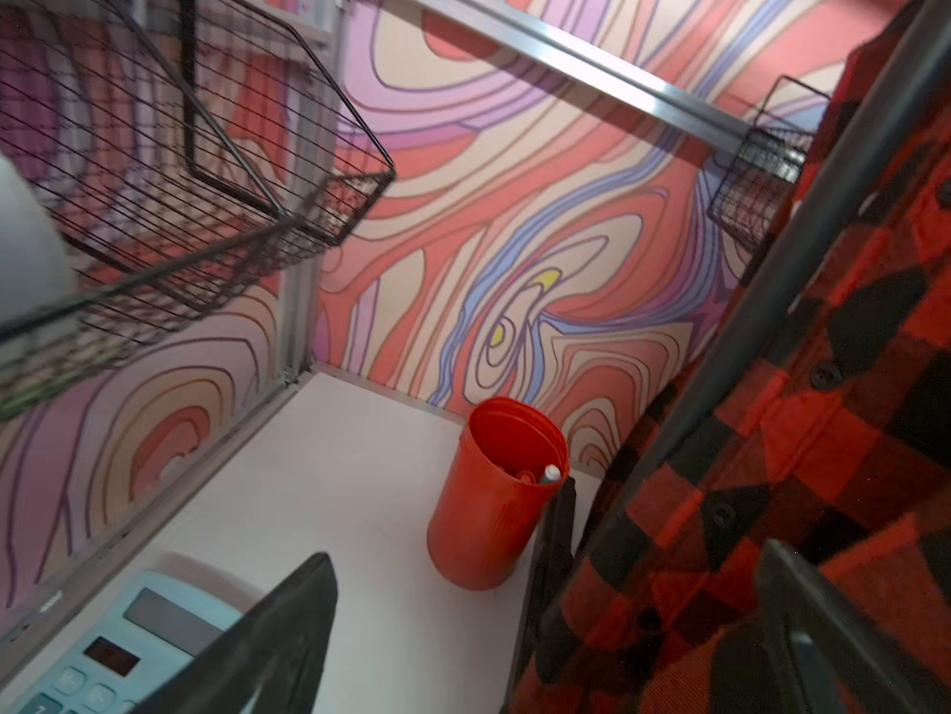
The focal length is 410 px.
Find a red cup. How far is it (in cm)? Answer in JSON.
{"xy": [495, 492], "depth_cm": 35.2}
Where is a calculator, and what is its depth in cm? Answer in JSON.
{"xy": [130, 643], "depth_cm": 27.0}
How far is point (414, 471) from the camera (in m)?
0.50
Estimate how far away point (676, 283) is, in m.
0.53
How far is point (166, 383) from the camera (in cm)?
38.3
